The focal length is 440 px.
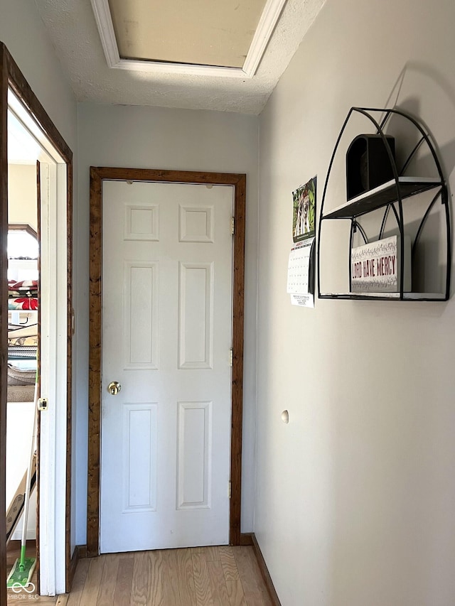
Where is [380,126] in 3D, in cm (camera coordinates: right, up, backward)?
(36, 42, -105)

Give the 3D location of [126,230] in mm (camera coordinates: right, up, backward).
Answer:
(-526, 376, -2297)

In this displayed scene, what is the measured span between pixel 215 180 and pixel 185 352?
925 millimetres

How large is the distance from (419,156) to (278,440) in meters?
1.39

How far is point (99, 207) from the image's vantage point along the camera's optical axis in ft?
7.38

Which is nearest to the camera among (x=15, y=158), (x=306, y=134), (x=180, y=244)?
(x=306, y=134)

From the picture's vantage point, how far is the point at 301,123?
1648 mm

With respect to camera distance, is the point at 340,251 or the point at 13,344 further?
the point at 13,344

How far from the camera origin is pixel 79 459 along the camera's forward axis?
2.28 meters

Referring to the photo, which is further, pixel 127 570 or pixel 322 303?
pixel 127 570

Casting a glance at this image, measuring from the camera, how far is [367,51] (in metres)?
1.12

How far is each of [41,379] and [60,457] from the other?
369 millimetres

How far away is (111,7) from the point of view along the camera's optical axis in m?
1.49

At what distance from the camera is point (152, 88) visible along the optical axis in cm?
207

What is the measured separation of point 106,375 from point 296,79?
1.64 metres

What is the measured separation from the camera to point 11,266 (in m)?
3.55

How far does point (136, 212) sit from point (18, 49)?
3.43ft

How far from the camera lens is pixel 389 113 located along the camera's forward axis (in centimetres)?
101

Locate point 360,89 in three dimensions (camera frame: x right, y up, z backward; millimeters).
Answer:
(349, 558, -1158)

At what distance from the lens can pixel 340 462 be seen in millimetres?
1277

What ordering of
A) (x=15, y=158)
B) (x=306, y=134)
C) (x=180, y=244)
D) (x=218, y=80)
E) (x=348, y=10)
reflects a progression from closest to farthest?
(x=348, y=10) → (x=306, y=134) → (x=218, y=80) → (x=180, y=244) → (x=15, y=158)

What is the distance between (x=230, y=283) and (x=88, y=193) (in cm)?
86
